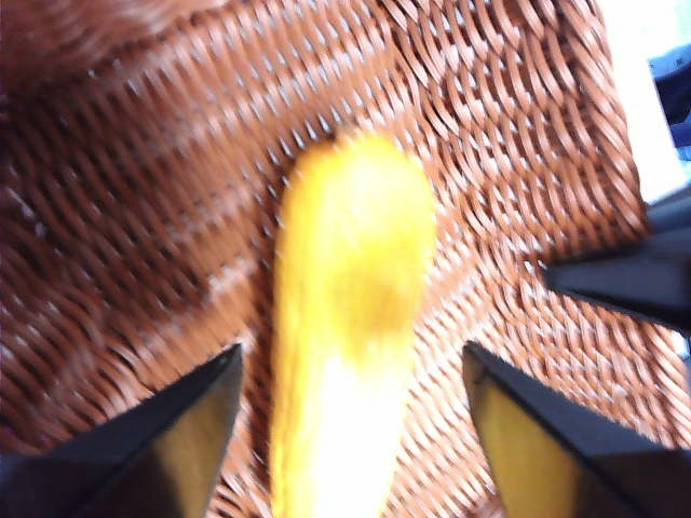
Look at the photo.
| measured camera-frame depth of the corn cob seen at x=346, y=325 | 17.1 centimetres |
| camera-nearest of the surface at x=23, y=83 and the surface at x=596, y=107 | the surface at x=23, y=83 |
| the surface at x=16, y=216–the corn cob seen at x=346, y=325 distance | 12.1 centimetres |
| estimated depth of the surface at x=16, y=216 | 17.2 centimetres |
